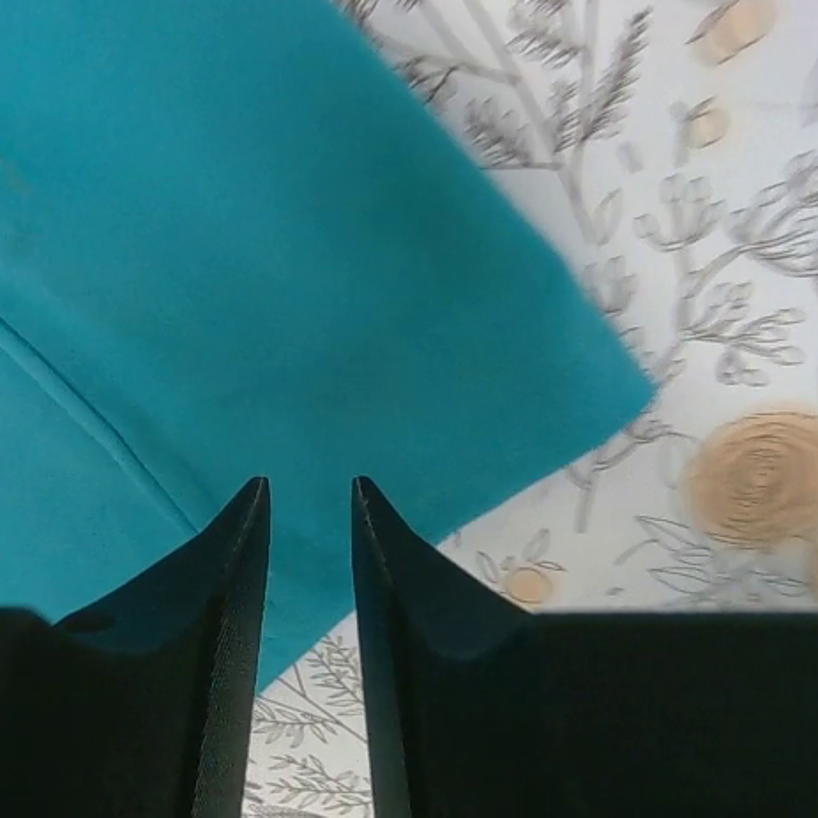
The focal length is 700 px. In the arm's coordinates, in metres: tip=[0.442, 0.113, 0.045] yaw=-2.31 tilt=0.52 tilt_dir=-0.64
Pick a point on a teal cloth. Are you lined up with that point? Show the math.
Teal cloth: at (115, 244)
Where the gripper would land: (317, 434)
Error right in the picture ≈ -0.047 m
Error up in the picture ≈ 0.047 m
Picture right, in the arm's axes = (cos(yaw), sin(yaw)) = (cos(-2.31), sin(-2.31)) = (-0.674, -0.739)
Picture up, in the arm's axes = (-sin(yaw), cos(yaw)) = (0.739, -0.674)
Move = error right × picture right + error up × picture up = -0.047 × (-0.674, -0.739) + 0.047 × (0.739, -0.674) = (0.066, 0.003) m
New position = tip + move = (0.442, 0.113) + (0.066, 0.003) = (0.508, 0.116) m
Length of the move = √(0.066² + 0.003²) = 0.066 m
Lined up (within 0.02 m)? 0.066 ≥ 0.02, so no
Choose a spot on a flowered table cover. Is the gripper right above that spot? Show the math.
Flowered table cover: at (677, 121)
Where the gripper would land: (317, 434)
Error right in the picture ≈ 0.077 m
Error up in the picture ≈ 0.074 m
Picture right, in the arm's axes = (cos(yaw), sin(yaw)) = (cos(-2.31), sin(-2.31)) = (-0.674, -0.739)
Picture up, in the arm's axes = (-sin(yaw), cos(yaw)) = (0.739, -0.674)
Move = error right × picture right + error up × picture up = 0.077 × (-0.674, -0.739) + 0.074 × (0.739, -0.674) = (0.003, -0.107) m
New position = tip + move = (0.442, 0.113) + (0.003, -0.107) = (0.445, 0.006) m
Length of the move = √(0.003² + (-0.107)²) = 0.107 m
Lined up (within 0.02 m)? 0.107 ≥ 0.02, so no
